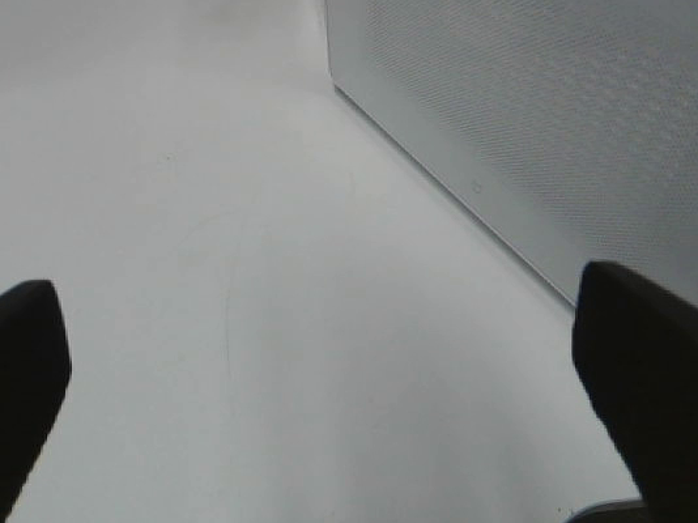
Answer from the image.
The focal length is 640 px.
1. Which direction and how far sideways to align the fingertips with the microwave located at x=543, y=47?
About 112 millimetres right.
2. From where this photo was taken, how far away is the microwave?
About 320 millimetres from the camera.
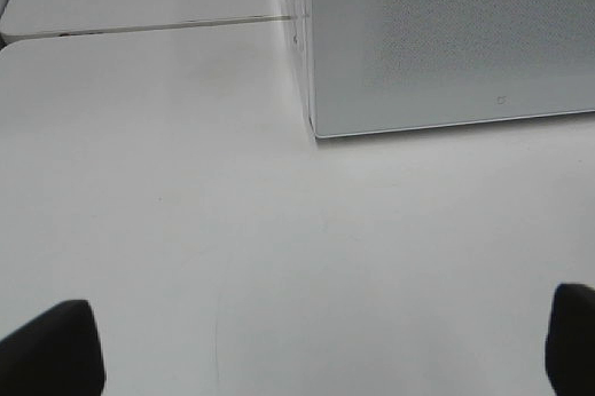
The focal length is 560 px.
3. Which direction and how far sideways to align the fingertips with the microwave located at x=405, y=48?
About 71 millimetres right.
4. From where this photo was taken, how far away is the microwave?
About 468 millimetres from the camera.
